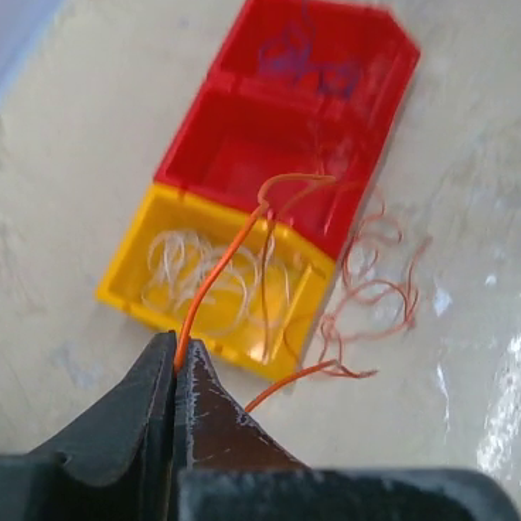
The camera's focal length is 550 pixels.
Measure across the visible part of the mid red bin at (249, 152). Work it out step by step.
Real span: about 18.1 cm
Edge pixels: (184, 120), (360, 198)
Apparent span = sqrt((360 - 184)^2 + (198 - 120)^2) = 193 px
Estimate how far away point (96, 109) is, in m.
0.652
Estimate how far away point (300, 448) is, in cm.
47.9
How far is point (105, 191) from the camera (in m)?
0.611
